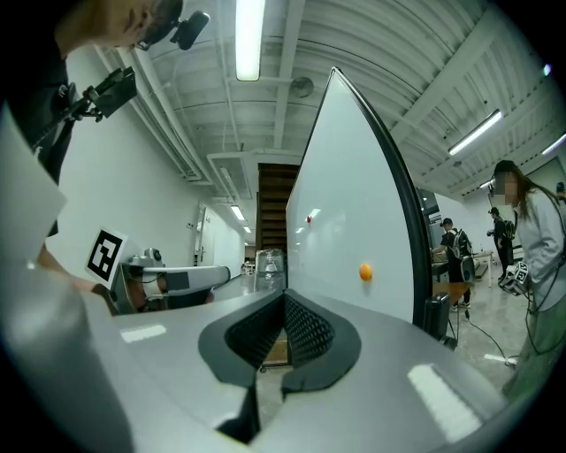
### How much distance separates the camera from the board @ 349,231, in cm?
32 centimetres.

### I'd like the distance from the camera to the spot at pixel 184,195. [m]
2.13 metres.

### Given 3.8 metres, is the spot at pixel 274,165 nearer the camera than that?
Yes.

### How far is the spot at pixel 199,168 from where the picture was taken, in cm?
198 centimetres.

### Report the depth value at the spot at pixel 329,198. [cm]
43 centimetres.

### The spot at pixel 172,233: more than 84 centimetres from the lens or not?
Yes.

